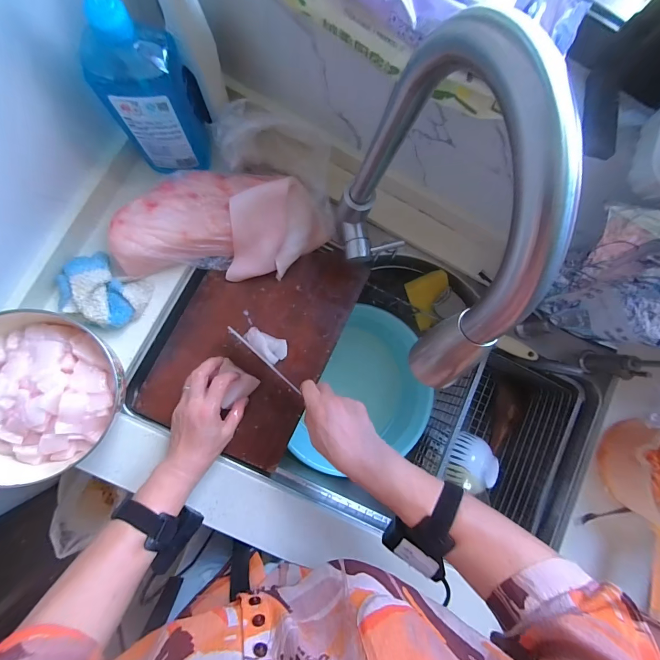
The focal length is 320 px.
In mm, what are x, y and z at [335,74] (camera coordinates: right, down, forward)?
(7, -328, 407)

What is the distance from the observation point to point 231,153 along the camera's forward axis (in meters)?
0.44

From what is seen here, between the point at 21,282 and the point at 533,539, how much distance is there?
2.233 ft

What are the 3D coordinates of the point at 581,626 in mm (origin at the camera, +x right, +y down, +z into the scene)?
(194, 228, 250)

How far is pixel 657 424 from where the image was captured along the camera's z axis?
0.43 m

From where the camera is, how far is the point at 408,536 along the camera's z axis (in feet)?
1.19

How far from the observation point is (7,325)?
15.72 inches

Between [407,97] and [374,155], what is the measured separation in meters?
0.08

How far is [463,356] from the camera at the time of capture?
0.833ft

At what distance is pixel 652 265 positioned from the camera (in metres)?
0.37

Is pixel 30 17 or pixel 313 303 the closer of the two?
pixel 30 17

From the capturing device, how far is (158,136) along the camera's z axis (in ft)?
1.35

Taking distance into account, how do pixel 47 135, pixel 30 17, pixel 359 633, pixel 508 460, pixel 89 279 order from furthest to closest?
pixel 508 460, pixel 89 279, pixel 47 135, pixel 30 17, pixel 359 633

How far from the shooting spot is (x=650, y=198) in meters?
0.32

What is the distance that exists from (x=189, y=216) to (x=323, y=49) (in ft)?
0.87

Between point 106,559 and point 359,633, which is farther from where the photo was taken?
point 106,559

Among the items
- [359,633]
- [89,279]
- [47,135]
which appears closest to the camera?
[359,633]

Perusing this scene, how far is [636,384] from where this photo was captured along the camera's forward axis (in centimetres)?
54.9

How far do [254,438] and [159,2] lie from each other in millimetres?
546

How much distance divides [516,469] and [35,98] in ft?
3.12

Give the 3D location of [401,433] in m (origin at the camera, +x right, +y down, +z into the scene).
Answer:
(0.143, 0.207, 0.646)

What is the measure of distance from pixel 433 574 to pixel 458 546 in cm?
6.3

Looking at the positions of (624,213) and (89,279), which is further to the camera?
(89,279)
